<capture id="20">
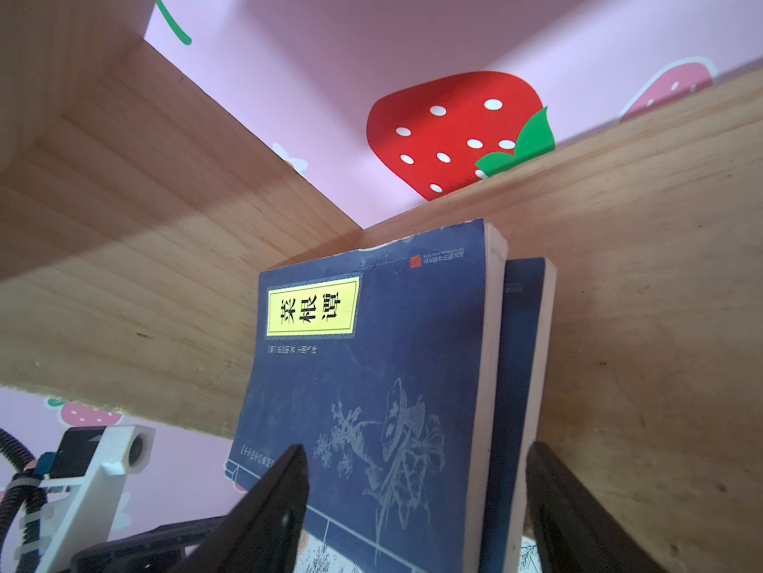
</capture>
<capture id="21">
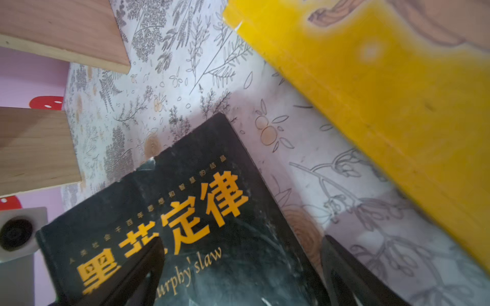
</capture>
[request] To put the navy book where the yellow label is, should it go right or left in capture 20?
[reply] left
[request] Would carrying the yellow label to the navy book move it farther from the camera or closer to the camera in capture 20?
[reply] closer
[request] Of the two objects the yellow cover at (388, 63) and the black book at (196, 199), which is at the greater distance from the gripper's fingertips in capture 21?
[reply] yellow cover
